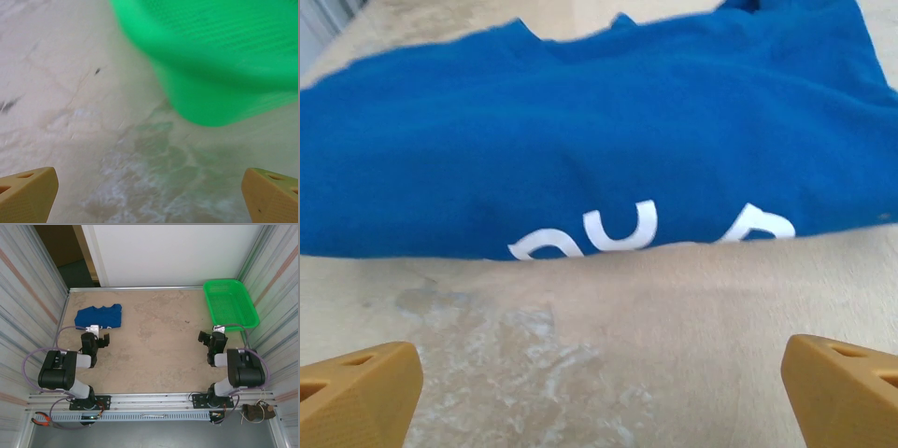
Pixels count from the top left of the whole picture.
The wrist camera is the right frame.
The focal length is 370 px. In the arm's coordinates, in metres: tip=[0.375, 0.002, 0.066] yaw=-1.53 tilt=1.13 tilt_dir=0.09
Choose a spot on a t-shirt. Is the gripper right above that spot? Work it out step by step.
T-shirt: pixel (580, 139)
Spot straight below the gripper: (609, 398)
Offset right in the image ≈ -0.007 m
Offset up in the image ≈ 0.080 m
Image right, in the arm's axes = (cos(yaw), sin(yaw)) = (cos(-1.53), sin(-1.53)) = (0.041, -0.999)
Image up, in the arm's axes = (-sin(yaw), cos(yaw)) = (0.999, 0.041)
Move = offset right × image right + offset up × image up = -0.007 × (0.041, -0.999) + 0.080 × (0.999, 0.041) = (0.080, 0.010) m
Target = tip + move = (0.375, 0.002) + (0.080, 0.010) = (0.455, 0.012) m
Length of the move = √(0.080² + 0.010²) = 0.081 m
Lined up (within 0.02 m)? 0.081 ≥ 0.02, so no
